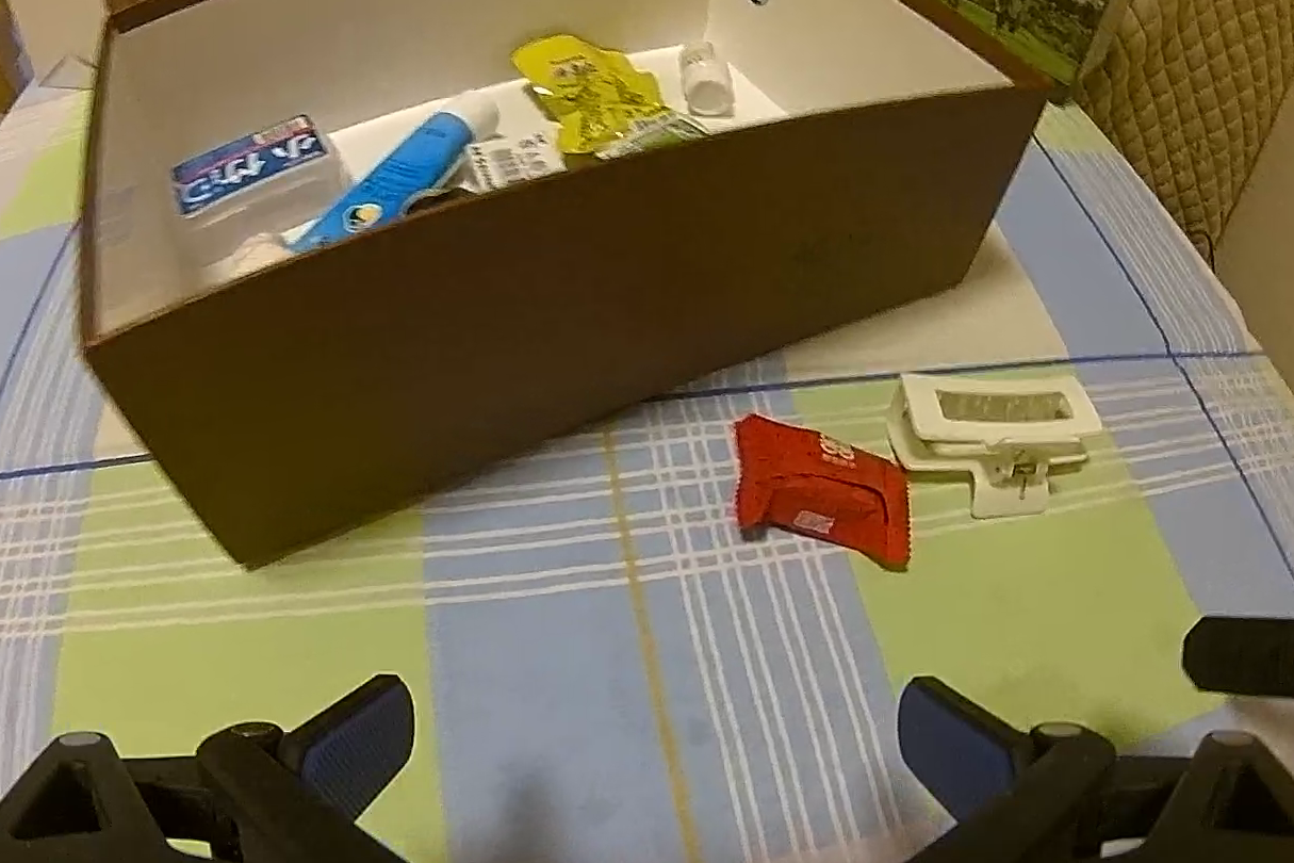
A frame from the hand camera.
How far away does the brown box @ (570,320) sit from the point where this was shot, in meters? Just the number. 0.233
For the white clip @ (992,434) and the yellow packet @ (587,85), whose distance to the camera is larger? yellow packet
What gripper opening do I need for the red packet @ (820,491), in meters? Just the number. 0.034
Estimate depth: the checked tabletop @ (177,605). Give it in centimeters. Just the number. 23.5
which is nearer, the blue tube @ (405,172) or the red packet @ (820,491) red packet
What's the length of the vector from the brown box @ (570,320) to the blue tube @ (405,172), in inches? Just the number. 6.3
